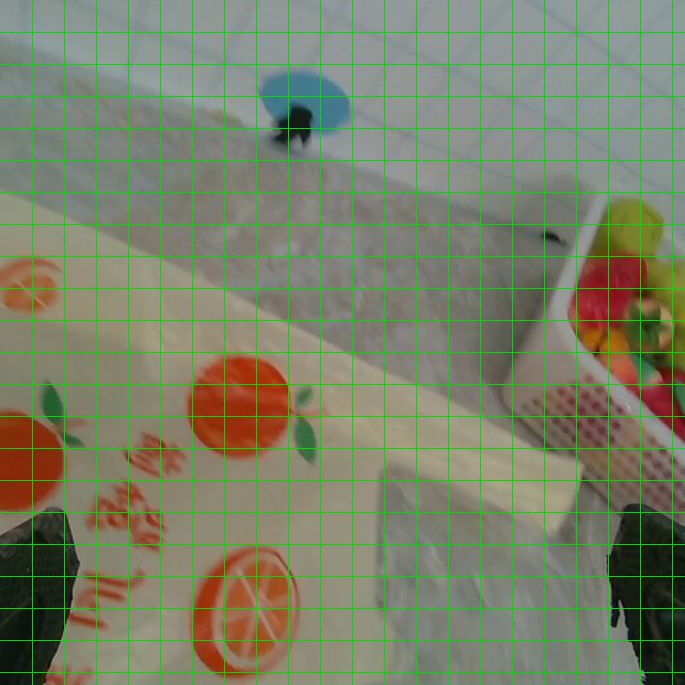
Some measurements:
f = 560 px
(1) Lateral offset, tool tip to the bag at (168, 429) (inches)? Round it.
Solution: 4 in left
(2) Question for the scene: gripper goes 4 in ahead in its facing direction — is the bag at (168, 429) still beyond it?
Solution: yes
